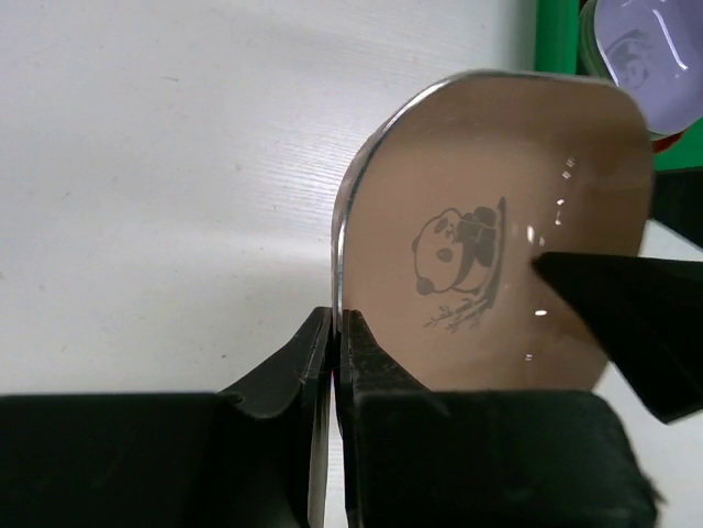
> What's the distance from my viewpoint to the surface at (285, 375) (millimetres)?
87 mm
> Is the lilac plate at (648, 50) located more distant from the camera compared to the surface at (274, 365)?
yes
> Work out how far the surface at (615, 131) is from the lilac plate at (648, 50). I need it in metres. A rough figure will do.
0.34 m
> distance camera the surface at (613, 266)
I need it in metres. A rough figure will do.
0.16 m
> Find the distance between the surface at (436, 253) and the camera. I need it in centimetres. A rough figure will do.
17 cm
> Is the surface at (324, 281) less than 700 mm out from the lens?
yes
